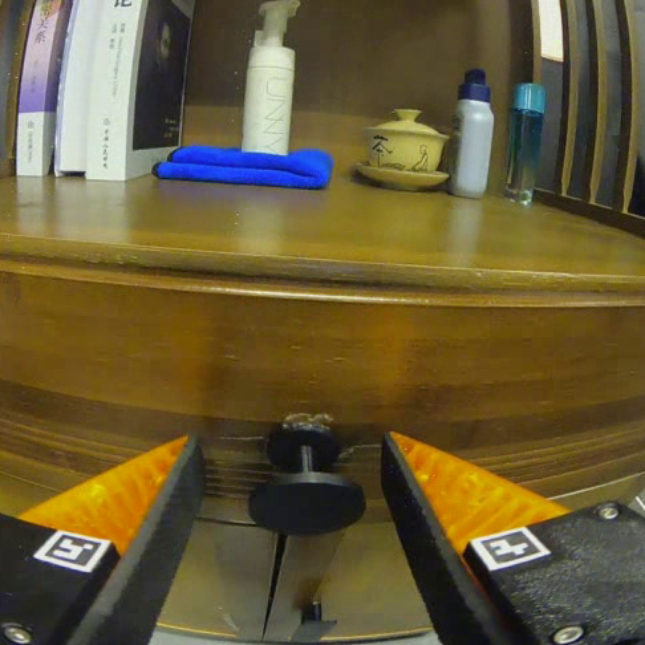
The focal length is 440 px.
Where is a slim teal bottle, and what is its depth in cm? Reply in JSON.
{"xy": [527, 97], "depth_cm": 36.0}
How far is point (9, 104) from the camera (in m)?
0.299
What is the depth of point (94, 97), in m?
0.292
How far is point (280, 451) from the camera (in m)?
0.133
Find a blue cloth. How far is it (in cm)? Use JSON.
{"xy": [203, 163], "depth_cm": 33.7}
